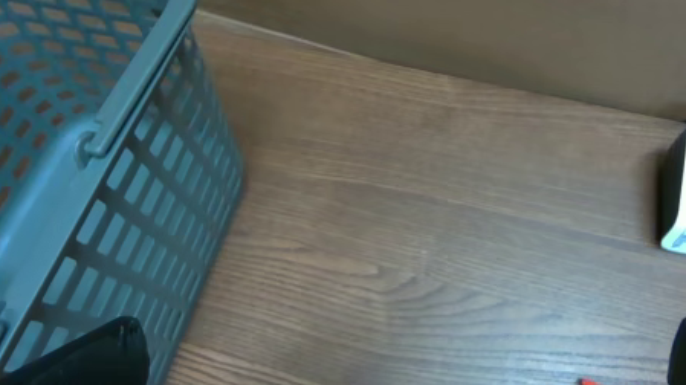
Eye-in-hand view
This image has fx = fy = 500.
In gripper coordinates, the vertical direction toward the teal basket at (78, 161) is down.
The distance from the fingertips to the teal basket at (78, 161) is 26.4 cm.
